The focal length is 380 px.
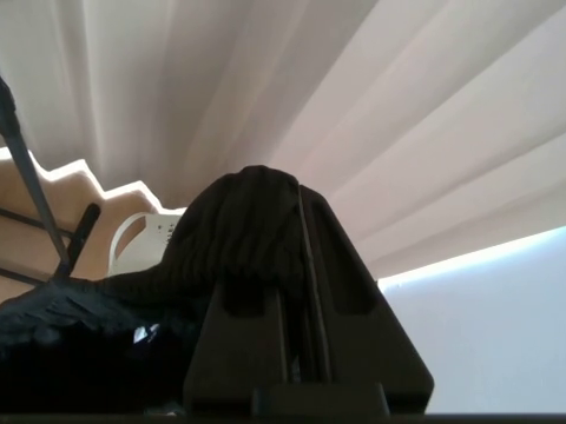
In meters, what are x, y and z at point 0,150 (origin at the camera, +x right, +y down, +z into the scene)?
(-0.898, -0.197, 1.156)

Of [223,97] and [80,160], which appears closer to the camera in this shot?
[223,97]

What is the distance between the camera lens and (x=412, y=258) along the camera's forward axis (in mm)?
1283

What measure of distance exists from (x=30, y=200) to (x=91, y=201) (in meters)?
0.178

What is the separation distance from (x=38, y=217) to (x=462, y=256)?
4.225ft

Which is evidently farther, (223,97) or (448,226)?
(448,226)

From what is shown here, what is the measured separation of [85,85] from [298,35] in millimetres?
450

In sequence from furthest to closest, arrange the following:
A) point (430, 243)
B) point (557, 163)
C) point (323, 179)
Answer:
point (430, 243)
point (323, 179)
point (557, 163)

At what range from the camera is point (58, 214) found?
1.163 meters

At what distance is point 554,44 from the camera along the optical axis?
1.720 feet

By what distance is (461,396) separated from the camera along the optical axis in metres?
0.980

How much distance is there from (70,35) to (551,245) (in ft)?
3.707

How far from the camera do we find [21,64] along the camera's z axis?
2.478ft

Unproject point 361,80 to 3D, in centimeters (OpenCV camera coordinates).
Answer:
(12.7, -21.6, 64.3)

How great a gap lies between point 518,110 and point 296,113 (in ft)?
1.196

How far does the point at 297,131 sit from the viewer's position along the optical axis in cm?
78.7

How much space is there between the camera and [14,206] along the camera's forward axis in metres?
1.120

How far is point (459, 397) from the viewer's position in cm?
98.5

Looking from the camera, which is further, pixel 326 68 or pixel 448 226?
pixel 448 226

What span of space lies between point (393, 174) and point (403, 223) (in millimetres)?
248

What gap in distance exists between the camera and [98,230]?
120.9 centimetres

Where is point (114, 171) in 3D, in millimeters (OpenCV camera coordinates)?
(-508, -123, 1131)

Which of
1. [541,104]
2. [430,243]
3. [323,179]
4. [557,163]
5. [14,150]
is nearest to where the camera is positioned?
[14,150]
